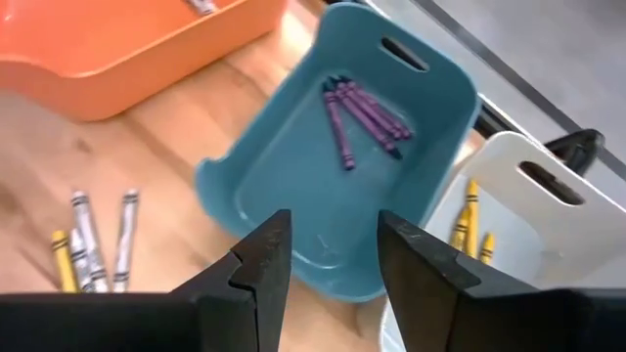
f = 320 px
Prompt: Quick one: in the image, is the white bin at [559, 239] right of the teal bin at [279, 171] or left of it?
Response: right

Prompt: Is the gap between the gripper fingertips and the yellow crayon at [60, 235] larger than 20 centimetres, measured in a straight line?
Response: yes

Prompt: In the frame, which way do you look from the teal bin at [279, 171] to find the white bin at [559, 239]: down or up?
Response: down

